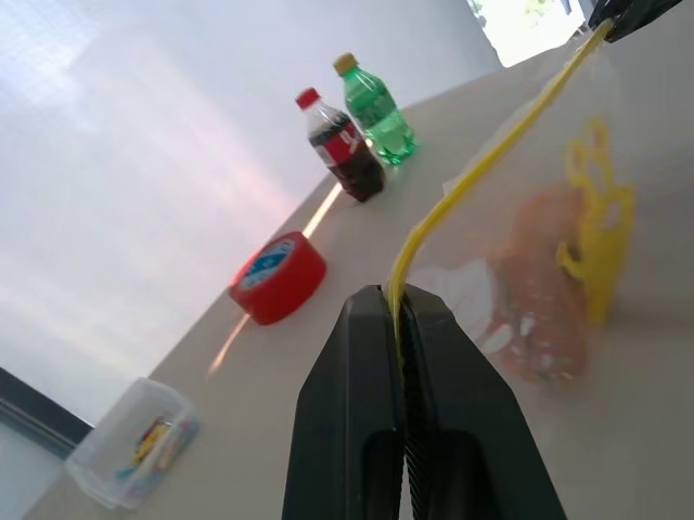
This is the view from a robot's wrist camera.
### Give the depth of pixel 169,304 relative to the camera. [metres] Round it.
Approximately 0.75 metres.

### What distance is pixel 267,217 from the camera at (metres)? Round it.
Approximately 0.85 metres.

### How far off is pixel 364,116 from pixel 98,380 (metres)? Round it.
Approximately 0.59 metres.

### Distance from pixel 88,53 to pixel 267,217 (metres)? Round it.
Approximately 0.39 metres.

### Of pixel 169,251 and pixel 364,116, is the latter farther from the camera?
No.

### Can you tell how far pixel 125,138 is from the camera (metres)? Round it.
Approximately 0.71 metres.

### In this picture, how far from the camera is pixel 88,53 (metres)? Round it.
Approximately 0.67 metres.

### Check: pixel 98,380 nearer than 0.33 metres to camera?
No.

